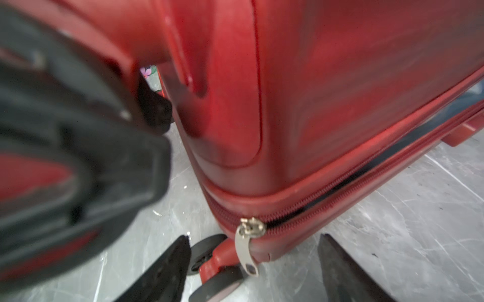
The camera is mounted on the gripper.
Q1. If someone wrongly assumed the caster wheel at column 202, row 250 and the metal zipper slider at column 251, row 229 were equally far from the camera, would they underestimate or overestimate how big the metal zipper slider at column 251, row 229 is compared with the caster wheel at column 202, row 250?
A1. overestimate

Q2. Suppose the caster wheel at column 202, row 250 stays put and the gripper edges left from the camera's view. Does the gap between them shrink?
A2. yes

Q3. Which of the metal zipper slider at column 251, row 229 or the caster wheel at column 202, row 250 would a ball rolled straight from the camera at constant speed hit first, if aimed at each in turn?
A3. the metal zipper slider

